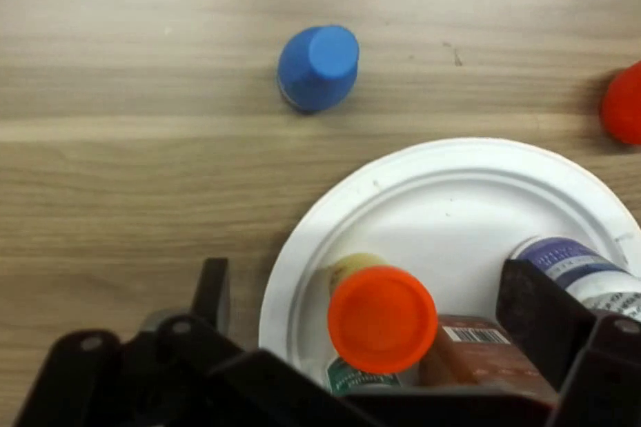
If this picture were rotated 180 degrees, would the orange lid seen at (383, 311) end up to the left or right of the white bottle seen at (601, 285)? right
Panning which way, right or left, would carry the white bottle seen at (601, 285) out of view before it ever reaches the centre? left
